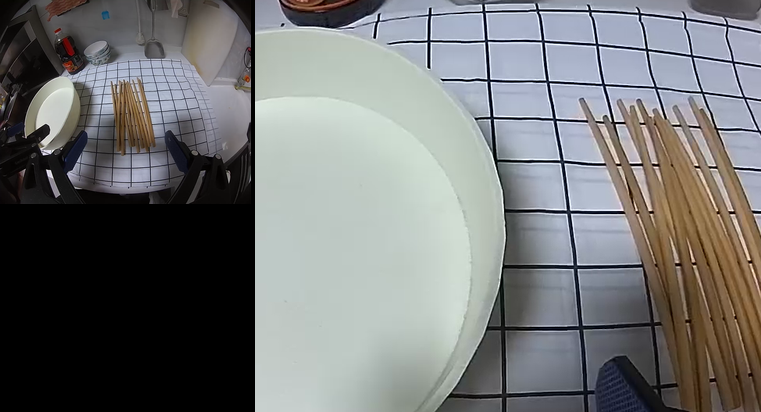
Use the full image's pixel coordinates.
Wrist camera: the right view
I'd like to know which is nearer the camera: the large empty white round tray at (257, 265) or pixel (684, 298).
large empty white round tray at (257, 265)

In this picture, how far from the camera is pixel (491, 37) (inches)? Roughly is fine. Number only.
15

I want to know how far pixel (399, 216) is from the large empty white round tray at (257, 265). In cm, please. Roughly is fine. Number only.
9

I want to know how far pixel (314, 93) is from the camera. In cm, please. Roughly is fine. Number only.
31

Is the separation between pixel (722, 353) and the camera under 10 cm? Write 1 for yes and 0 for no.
0

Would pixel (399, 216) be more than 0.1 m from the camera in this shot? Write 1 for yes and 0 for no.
1

